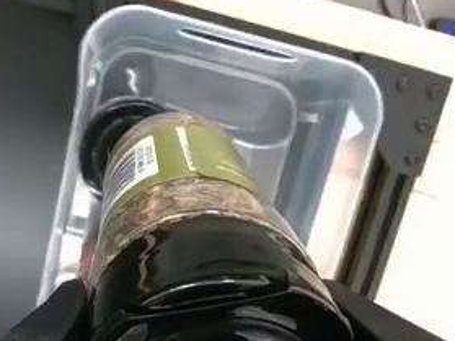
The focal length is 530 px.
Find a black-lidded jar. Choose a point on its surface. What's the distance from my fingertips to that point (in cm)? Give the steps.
Where the fingertips would meet: at (214, 306), depth ≈ 10.9 cm
Black-lidded jar: at (222, 336), depth ≈ 7.7 cm
Forward = object depth - fingertip depth = 7.7 - 10.9 = -3.2 cm
Right of the fingertips ≈ -0.2 cm
Down from the fingertips ≈ -0.1 cm
Total distance = sqrt(forward^2 + right^2 + down^2) = sqrt((-3.2)^2 + (-0.2)^2 + (-0.1)^2) = 3.2 cm
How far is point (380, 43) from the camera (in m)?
0.322
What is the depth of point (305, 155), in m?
0.316
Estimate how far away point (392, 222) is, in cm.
33.1
